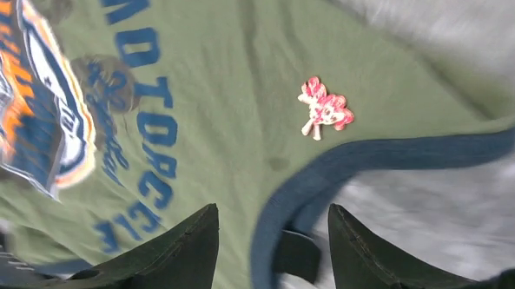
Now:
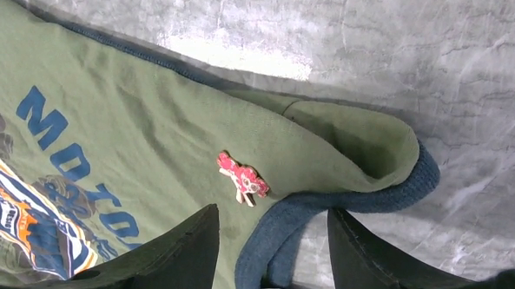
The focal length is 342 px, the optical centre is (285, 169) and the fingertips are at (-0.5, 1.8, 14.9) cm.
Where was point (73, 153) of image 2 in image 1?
[145, 37]
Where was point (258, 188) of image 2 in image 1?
[338, 120]
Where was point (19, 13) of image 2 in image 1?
out of view
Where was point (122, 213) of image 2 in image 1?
[166, 117]
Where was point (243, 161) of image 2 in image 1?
[335, 90]
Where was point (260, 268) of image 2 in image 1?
[293, 207]
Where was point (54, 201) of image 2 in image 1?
[89, 85]
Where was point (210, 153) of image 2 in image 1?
[300, 75]
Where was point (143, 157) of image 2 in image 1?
[229, 60]
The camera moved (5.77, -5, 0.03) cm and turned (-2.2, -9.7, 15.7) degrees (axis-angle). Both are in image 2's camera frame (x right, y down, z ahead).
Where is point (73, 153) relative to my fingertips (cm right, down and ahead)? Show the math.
In image 1: (145, 37)
Lens distortion: small
Without the rotation = (145, 37) rotated by (2.2, 9.7, -15.7) degrees = (177, 64)
Parallax in x = 177 - 73 = 104 px
Pixels from centre = 177 - 285 = -108 px
Depth = (focal length · move right - pixels from centre · move ahead) / parallax = (342 · 5.77 - (-108) · 0.03) / 104 = (1973.34 - (-3.24)) / 104 = 1976.58 / 104 = 19.0 cm
Right of the camera = (x - centre x) · depth / focal length = (73 - 285) · 19.0 / 342 = -11.8 cm
Down from the camera = (y - centre y) · depth / focal length = (153 - 169) · 19.0 / 342 = -0.9 cm
Offset = (right, down, depth) - fingertips = (-11.8, -0.9, 19.0) - (-0.5, 1.8, 14.9) = (-11.3, -2.7, 4.1) cm
Between the fingers? no
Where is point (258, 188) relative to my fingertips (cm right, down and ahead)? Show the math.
In image 1: (338, 120)
Lens distortion: small
Without the rotation = (338, 120) rotated by (2.2, 9.7, -15.7) degrees = (381, 83)
Parallax in x = 381 - 258 = 123 px
Pixels from centre = 381 - 285 = 96 px
Depth = (focal length · move right - pixels from centre · move ahead) / parallax = (342 · 5.77 - 96 · 0.03) / 123 = (1973.34 - 2.88) / 123 = 1970.46 / 123 = 16.0 cm
Right of the camera = (x - centre x) · depth / focal length = (258 - 285) · 16.0 / 342 = -1.3 cm
Down from the camera = (y - centre y) · depth / focal length = (188 - 169) · 16.0 / 342 = 0.9 cm
Offset = (right, down, depth) - fingertips = (-1.3, 0.9, 16.0) - (-0.5, 1.8, 14.9) = (-0.8, -0.9, 1.1) cm
Between the fingers? maybe
